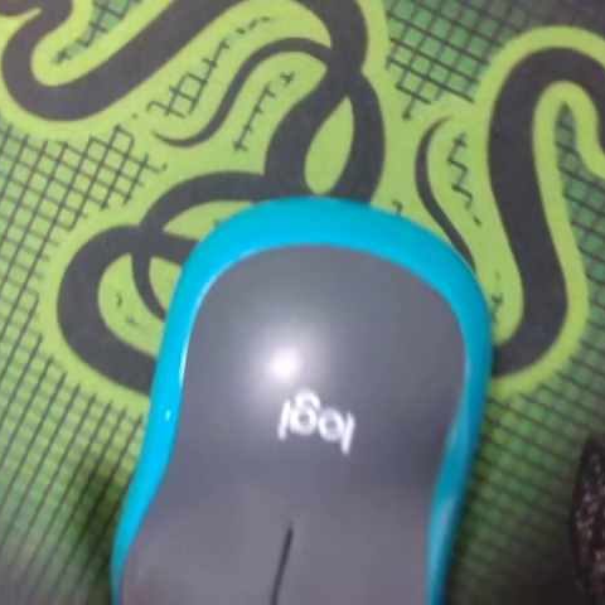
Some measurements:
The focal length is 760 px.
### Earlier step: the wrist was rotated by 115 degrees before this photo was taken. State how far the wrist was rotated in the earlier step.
The wrist was rotated by 115 degrees.

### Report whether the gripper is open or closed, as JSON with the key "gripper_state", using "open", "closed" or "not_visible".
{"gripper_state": "not_visible"}

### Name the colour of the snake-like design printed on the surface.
black with a lime-green outline

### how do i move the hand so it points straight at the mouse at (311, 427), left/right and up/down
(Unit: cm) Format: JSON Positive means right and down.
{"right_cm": 0.6, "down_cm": -1.1}

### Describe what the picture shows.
A grey and turquoise Logi computer mouse lies on a green mat printed with a black snake-like design and grid lines.

